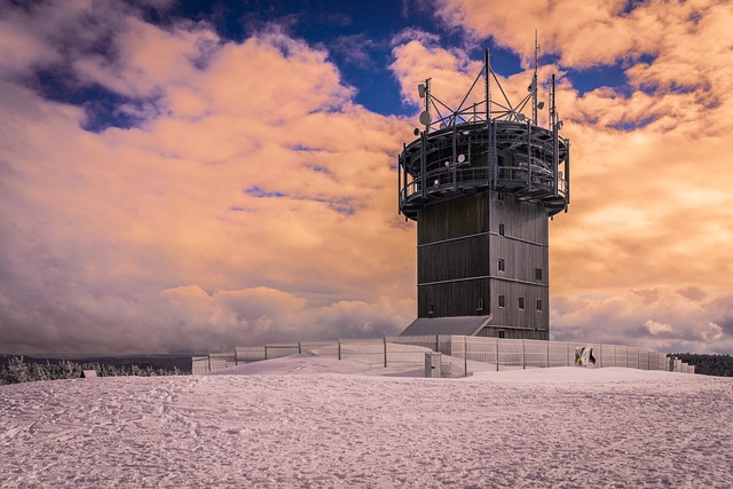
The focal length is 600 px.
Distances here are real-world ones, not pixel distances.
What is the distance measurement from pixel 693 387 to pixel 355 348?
54.5ft

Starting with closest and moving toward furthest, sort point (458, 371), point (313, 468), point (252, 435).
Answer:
1. point (313, 468)
2. point (252, 435)
3. point (458, 371)

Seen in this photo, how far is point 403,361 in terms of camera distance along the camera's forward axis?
3194 cm

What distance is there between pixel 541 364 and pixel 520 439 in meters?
27.2

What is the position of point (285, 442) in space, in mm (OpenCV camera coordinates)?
(-1547, 3797, 11508)

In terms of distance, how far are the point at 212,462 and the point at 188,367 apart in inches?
1545

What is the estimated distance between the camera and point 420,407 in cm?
1599

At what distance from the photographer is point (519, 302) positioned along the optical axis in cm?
4428

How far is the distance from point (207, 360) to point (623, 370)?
26.7m

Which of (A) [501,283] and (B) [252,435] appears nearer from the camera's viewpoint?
(B) [252,435]

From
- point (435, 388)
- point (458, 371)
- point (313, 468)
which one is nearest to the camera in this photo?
point (313, 468)

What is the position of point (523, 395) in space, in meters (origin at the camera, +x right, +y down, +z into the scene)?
(4.88, 4.69, 18.62)

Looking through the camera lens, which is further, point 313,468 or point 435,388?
point 435,388

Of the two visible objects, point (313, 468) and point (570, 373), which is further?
point (570, 373)

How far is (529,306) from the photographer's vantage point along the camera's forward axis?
4509 centimetres

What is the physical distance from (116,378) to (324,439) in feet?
29.9

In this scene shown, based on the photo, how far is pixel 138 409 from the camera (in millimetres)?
13859

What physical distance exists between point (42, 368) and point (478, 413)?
27835 millimetres

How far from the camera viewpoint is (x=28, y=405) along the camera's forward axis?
1427cm

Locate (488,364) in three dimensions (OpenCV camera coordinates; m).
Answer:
(6.82, 6.72, 33.56)

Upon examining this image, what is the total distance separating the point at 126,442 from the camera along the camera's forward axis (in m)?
11.4

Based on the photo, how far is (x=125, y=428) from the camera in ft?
40.4

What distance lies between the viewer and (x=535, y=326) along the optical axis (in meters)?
45.2
